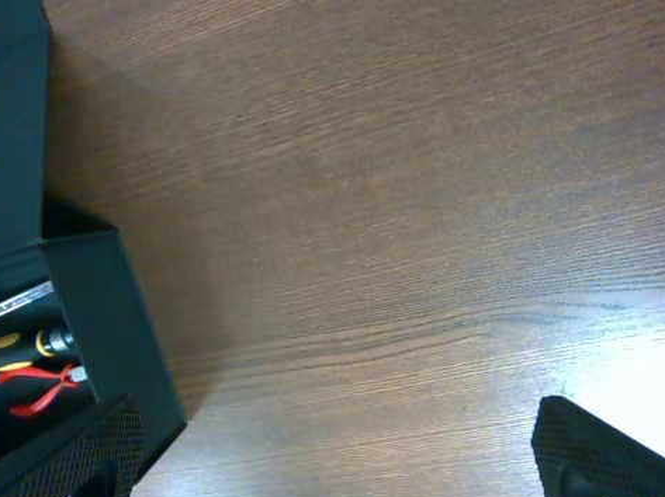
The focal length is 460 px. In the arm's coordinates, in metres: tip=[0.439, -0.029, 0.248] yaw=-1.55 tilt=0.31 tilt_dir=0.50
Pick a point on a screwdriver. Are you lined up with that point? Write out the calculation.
Screwdriver: at (14, 350)
Going straight down, the gripper lands at: (389, 245)
Offset right in the image ≈ -0.311 m
Offset up in the image ≈ -0.094 m
Image right, in the arm's axes = (cos(yaw), sin(yaw)) = (cos(-1.55), sin(-1.55)) = (0.021, -1.000)
Image up, in the arm's axes = (-sin(yaw), cos(yaw)) = (1.000, 0.021)
Move = offset right × image right + offset up × image up = -0.311 × (0.021, -1.000) + (-0.094) × (1.000, 0.021) = (-0.101, 0.309) m
Goal = tip + move = (0.439, -0.029) + (-0.101, 0.309) = (0.338, 0.280) m
Length of the move = √((-0.101)² + 0.309²) = 0.325 m
Lined up (within 0.02 m)? 0.325 ≥ 0.02, so no
